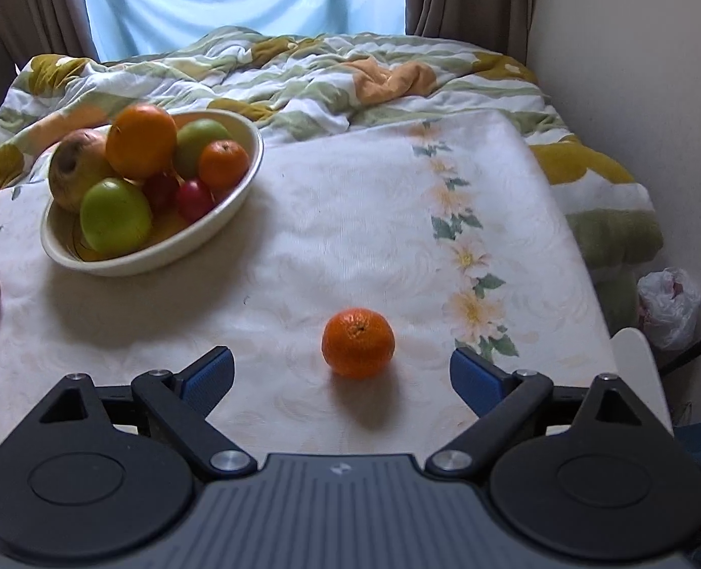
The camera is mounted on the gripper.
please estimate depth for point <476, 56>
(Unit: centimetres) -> 86.5 cm
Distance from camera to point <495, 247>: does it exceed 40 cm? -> no
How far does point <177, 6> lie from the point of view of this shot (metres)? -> 1.063 m
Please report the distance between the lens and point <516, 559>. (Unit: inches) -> 1.4 in
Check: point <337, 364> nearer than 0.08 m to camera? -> no
